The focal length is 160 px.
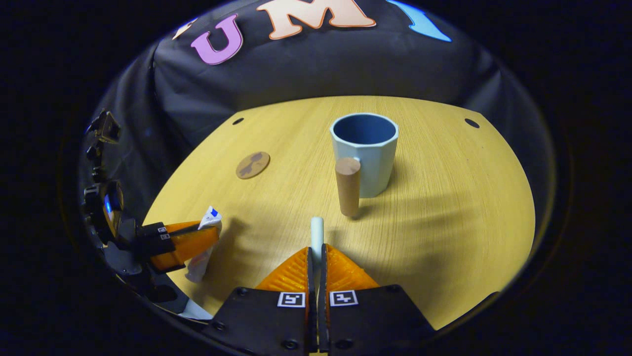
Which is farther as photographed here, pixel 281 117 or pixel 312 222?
pixel 281 117

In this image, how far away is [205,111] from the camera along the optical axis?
57.1 cm

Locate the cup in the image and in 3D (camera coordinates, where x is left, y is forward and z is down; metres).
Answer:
(368, 150), at (-0.049, 0.143, -0.034)

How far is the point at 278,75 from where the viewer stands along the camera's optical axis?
1.503 ft

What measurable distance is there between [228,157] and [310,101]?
1.233ft

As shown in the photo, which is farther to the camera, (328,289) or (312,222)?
(312,222)

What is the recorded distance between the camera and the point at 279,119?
45.8 cm

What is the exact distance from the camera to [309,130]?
0.372 meters

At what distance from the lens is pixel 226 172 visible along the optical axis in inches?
13.10

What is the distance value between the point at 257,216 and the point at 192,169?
0.365 meters

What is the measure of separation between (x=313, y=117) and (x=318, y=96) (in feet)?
0.650

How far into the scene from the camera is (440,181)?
0.202 metres

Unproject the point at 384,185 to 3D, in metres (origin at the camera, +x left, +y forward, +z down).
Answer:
(-0.093, 0.202, 0.005)

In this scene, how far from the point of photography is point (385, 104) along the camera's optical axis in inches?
16.03

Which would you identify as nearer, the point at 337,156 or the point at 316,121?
the point at 337,156

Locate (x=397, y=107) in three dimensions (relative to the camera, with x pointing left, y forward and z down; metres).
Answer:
(-0.244, 0.384, -0.255)

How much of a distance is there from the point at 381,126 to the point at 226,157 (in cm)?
38.6

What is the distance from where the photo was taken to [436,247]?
14.3cm

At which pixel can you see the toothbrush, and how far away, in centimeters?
(316, 233), 14.4 centimeters
